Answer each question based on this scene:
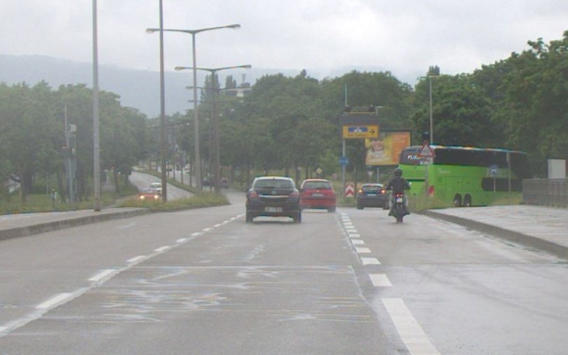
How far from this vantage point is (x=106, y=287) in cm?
2805

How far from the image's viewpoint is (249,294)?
89.1ft

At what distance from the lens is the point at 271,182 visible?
7273cm

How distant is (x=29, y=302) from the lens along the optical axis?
24.9 metres

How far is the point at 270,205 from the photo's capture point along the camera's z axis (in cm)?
7216

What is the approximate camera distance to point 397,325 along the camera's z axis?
74.5 ft

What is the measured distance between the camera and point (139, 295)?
1052 inches

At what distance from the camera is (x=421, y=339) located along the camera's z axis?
20.9 m

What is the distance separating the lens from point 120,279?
2971 cm
